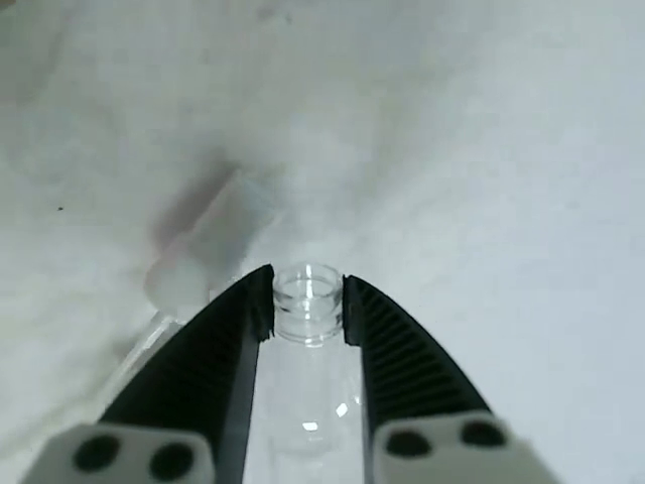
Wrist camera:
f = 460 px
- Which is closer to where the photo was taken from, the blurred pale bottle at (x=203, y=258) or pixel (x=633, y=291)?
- The blurred pale bottle at (x=203, y=258).
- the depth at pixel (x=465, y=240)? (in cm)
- 15.8 centimetres.
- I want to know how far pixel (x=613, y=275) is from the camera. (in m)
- 0.179 metres.
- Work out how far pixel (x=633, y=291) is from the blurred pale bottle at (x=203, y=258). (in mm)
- 170 millimetres.
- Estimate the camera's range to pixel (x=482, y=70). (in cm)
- 13.6 centimetres.
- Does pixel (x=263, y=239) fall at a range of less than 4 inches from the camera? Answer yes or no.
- No.
